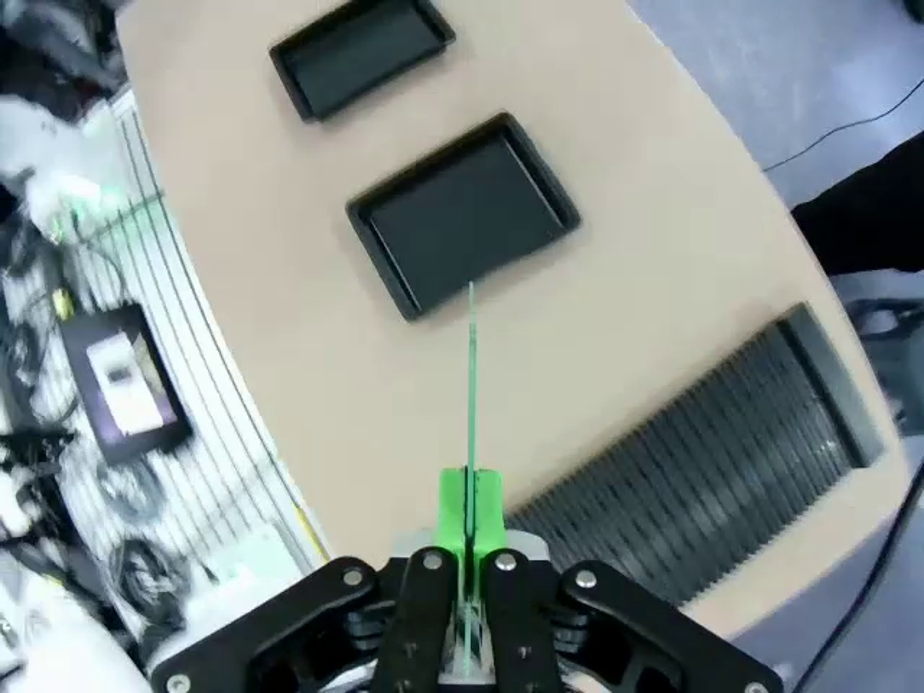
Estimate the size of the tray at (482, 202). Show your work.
Physical span ≈ 19.1 cm
Edges: (374, 264), (546, 166)
Span in pixels = √((546 - 374)² + (264 - 166)²) = 198 px
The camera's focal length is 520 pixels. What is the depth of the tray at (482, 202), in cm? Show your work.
Depth = focal length · physical span / span in pixels = 520 · 19.1 / 198 = 50.2 cm
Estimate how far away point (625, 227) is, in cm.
48.5
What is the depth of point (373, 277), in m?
0.52
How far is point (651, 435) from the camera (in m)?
0.45
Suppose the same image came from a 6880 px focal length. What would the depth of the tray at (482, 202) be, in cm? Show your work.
Depth = focal length · physical span / span in pixels = 6880 · 19.1 / 198 = 663.7 cm
